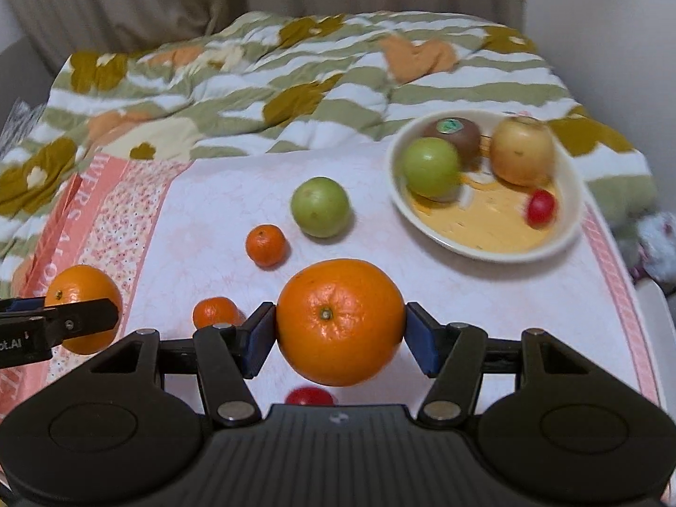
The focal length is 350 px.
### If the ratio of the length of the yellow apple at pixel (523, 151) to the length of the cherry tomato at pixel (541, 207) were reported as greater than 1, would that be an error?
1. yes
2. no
2

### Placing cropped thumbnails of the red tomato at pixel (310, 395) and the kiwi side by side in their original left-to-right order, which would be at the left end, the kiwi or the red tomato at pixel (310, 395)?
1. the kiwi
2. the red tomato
2

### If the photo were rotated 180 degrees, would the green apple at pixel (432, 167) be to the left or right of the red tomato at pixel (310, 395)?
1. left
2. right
1

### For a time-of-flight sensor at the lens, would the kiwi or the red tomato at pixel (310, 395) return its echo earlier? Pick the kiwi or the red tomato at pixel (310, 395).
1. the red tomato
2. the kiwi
1

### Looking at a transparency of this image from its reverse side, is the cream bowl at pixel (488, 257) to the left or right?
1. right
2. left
2

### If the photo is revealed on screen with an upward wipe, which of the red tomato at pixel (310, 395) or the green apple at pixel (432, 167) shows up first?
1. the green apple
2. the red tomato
2

